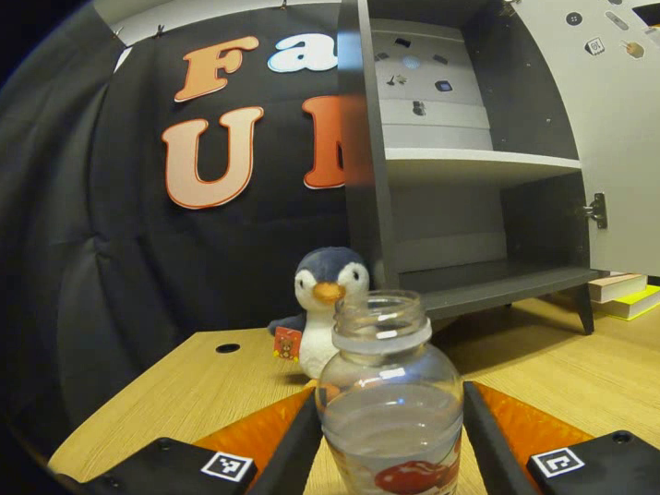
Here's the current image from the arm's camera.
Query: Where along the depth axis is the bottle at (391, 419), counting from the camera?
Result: Close to 3.6 inches.
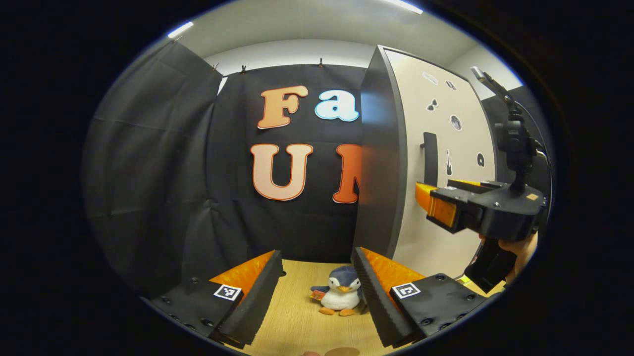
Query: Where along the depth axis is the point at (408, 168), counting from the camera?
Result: Close to 10.8 inches.
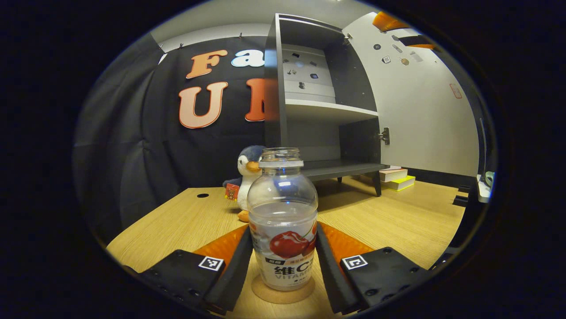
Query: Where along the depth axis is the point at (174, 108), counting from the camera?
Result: Close to 24.8 inches.
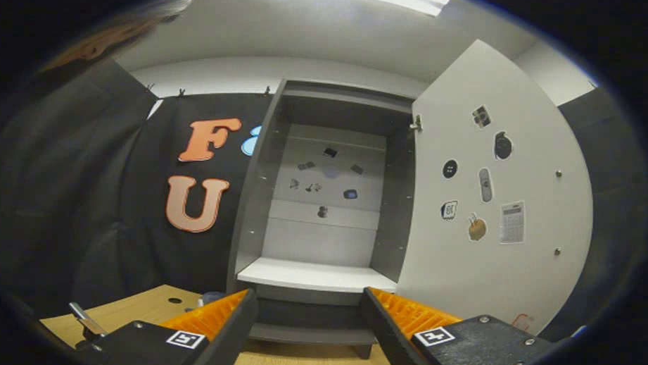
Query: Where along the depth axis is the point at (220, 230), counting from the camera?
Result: Close to 34.6 inches.
